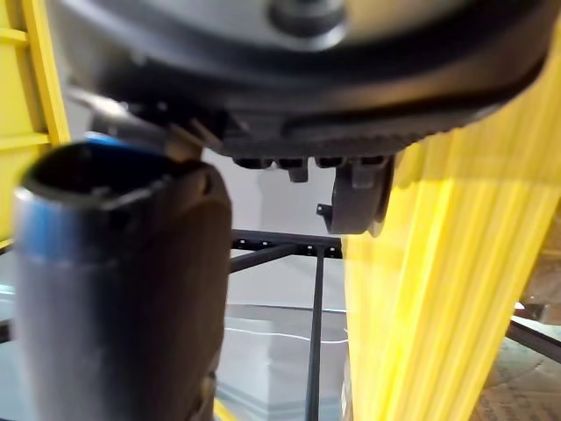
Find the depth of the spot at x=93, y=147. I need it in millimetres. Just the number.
54

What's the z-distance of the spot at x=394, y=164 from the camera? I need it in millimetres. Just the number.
121

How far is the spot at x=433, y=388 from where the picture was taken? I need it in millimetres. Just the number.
114

